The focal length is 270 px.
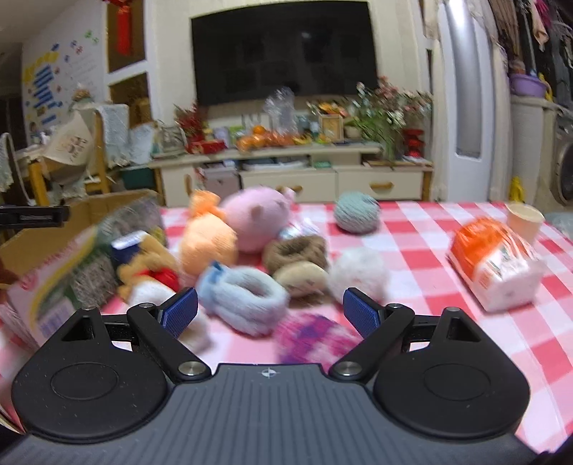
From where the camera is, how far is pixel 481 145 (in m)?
1.28

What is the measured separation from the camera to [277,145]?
1.58 m

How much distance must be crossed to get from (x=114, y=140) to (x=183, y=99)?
552 millimetres

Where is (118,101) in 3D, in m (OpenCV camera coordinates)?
(-1.221, -1.016, 1.680)

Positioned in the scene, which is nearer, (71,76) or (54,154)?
(54,154)

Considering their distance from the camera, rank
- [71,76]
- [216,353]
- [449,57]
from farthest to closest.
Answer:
1. [71,76]
2. [449,57]
3. [216,353]

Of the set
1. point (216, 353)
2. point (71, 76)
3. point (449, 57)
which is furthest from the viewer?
point (71, 76)

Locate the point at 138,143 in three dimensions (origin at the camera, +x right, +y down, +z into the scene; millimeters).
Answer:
(-970, -623, 1681)

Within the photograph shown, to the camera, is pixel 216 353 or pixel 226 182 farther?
pixel 226 182

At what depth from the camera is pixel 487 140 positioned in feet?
4.08

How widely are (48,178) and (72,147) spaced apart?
1.079 feet

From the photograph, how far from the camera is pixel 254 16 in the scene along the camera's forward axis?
1236 mm

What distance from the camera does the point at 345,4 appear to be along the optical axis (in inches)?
44.22

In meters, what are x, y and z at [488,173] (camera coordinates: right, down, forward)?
(1.418, -0.381, 1.337)

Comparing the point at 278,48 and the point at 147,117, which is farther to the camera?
the point at 147,117

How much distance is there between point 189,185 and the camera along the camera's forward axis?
1554mm

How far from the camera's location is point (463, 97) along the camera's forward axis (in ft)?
4.08

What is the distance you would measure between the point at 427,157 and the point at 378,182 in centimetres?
53.3

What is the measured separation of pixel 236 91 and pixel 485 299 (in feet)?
5.28

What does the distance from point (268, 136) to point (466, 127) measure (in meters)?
1.30

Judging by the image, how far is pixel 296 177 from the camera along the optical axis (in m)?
1.48

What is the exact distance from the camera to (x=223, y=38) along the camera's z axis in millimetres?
1325

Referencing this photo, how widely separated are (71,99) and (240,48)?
1743mm
